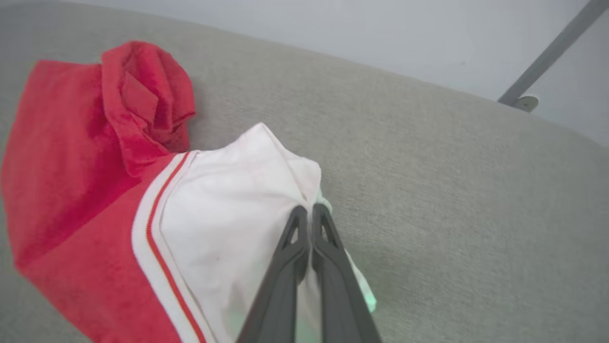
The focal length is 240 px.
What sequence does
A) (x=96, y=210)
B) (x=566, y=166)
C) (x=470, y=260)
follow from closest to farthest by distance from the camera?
(x=96, y=210) → (x=470, y=260) → (x=566, y=166)

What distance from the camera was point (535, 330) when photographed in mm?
174

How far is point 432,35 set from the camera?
383mm

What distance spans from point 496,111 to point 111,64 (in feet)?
1.364

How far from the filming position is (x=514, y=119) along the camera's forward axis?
0.958 ft

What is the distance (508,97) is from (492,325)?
497mm

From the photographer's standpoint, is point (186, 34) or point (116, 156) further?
point (186, 34)

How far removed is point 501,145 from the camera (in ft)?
0.866

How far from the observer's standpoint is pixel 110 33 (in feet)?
1.062

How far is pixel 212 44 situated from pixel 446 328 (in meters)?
0.401

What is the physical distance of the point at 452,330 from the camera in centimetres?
17.1

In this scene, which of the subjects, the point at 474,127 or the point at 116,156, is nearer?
the point at 116,156

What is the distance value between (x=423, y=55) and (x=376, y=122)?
25.6 cm

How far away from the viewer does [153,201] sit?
0.158m

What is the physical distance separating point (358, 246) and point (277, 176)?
9.7 centimetres

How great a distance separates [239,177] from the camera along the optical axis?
0.151 metres

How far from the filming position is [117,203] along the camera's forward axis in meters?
0.162

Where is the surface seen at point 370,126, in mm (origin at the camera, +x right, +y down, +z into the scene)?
(72, -49, 255)

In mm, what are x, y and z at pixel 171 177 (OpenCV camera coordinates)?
(-93, 4, 165)

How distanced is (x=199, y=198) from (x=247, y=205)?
0.114 ft

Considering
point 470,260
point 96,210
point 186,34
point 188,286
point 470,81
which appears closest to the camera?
point 188,286

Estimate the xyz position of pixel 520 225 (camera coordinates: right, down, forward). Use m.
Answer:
(0.204, 0.051, 0.215)

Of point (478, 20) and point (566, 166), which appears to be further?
point (478, 20)
